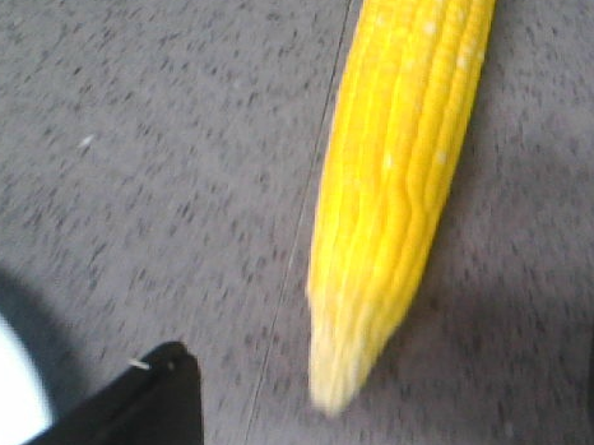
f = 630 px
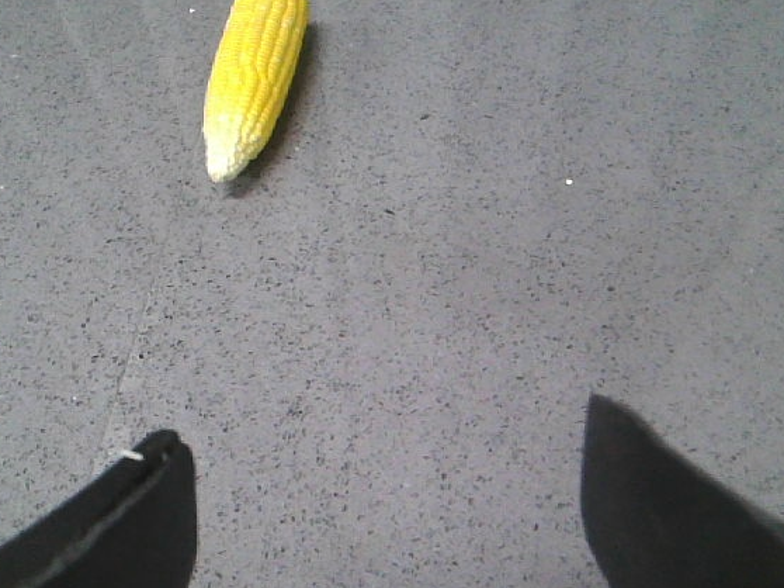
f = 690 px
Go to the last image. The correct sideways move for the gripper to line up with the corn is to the left.
